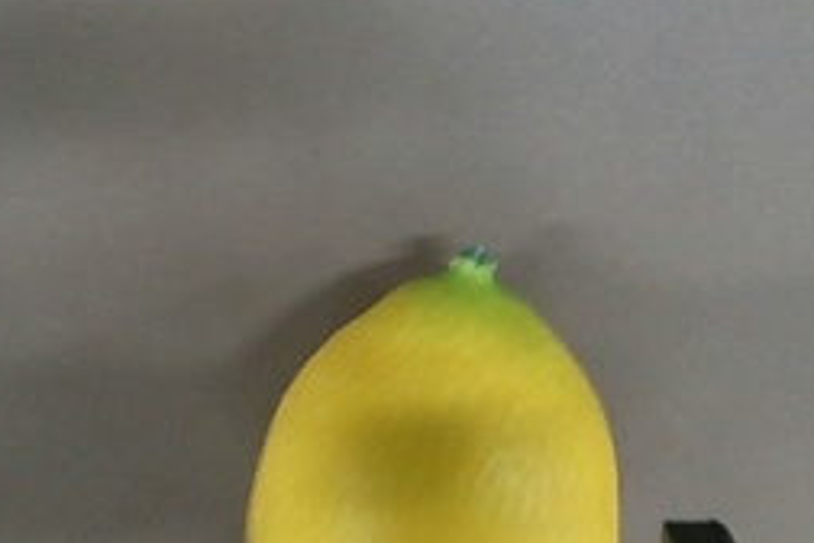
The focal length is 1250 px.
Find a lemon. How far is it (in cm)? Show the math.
Location: (431, 502)
Edge pixels: (250, 513), (615, 513)
Size in pixels = 615 - 250 = 365 px
True size ≈ 6.4 cm
Distance from the camera = focal length · true size / size in pixels = 1250 · 6.4 / 365 = 21.9 cm
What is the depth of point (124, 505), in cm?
26.3
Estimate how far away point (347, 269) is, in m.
0.26
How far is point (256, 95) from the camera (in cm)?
24.9
